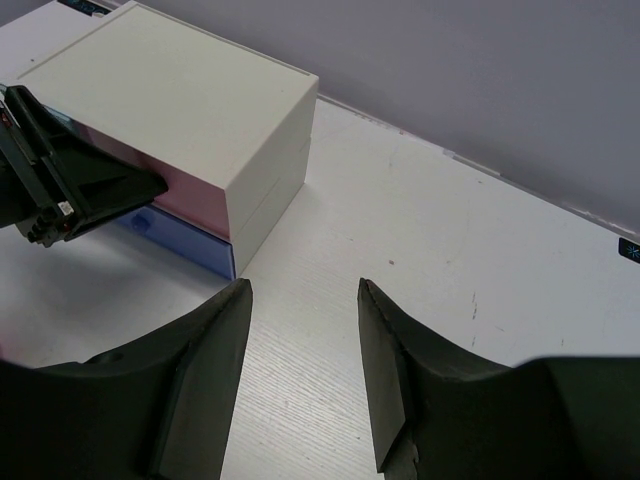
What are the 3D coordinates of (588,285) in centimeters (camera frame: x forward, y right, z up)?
(49.7, 34.4, -5.1)

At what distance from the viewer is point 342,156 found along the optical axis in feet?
1.84

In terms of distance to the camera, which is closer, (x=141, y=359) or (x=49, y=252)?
(x=141, y=359)

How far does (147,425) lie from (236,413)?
33.5 centimetres

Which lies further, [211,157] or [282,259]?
[282,259]

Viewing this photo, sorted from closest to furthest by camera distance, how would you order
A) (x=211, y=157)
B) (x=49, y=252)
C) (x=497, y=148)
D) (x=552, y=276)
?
(x=211, y=157) → (x=49, y=252) → (x=552, y=276) → (x=497, y=148)

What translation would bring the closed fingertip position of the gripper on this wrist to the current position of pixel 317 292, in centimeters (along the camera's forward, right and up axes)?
(29.3, 0.3, -3.6)

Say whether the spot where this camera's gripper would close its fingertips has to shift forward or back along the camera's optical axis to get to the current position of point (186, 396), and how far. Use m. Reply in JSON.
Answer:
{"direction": "back", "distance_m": 0.071}

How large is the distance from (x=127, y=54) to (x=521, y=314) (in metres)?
0.51

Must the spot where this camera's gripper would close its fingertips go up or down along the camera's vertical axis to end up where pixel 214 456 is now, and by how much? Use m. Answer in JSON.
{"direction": "down", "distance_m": 0.038}

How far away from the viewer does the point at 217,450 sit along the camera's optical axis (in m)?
0.10

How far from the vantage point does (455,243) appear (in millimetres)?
504

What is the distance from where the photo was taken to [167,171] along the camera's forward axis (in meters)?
0.32

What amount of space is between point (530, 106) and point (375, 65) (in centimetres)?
22.2

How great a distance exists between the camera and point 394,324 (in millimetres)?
100

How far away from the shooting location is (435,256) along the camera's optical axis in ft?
1.60

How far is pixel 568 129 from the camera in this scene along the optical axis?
1.688 ft

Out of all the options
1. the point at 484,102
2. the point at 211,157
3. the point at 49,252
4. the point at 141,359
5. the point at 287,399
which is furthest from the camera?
the point at 484,102

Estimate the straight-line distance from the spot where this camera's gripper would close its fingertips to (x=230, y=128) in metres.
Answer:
0.23

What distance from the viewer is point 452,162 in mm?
582

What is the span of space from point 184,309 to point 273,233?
0.14 metres

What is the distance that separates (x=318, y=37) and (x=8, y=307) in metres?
0.52

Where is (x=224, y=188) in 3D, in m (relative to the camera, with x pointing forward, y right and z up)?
(0.303, -0.074, 0.044)

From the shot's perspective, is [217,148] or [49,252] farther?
[49,252]

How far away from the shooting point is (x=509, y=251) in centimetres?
50.9

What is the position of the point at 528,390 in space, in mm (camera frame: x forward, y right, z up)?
(37, 20, -14)

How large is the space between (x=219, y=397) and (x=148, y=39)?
0.40 m
